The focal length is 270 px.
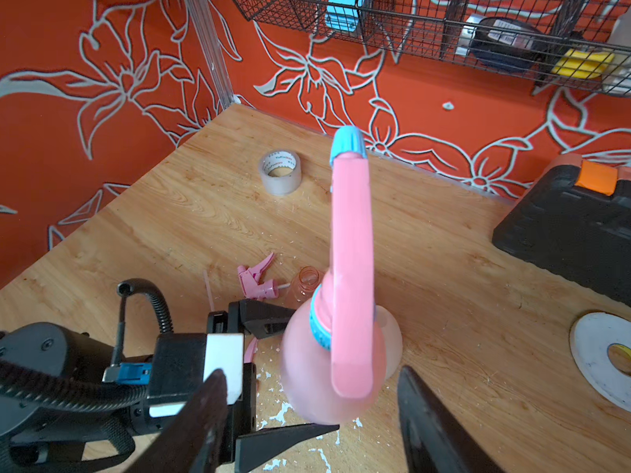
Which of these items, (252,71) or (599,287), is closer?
(599,287)

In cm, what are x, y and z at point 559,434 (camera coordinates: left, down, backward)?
(-31.4, 23.8, -34.9)

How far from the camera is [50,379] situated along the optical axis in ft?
0.356

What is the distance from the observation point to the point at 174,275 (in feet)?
1.635

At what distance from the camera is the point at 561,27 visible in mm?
297

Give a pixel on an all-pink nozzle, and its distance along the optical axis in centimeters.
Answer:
(256, 279), 47.1 centimeters

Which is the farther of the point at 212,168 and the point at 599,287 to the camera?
the point at 212,168

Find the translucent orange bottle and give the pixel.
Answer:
(306,282)

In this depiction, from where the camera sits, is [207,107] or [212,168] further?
[207,107]

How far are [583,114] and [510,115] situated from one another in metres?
0.094

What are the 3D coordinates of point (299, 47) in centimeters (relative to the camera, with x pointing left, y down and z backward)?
(3.6, -40.3, -59.4)

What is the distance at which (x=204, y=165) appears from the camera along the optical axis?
65.7cm

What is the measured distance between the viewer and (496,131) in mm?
499

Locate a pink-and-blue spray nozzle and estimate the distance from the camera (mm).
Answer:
(351, 254), 91 mm

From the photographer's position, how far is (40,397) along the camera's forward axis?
10.5 centimetres

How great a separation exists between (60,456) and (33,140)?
58.5 centimetres

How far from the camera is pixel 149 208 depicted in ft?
1.943

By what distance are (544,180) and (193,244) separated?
585 mm

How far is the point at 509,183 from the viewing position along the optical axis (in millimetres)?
549

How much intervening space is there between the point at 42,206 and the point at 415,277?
766 mm

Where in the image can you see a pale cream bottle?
(390, 340)
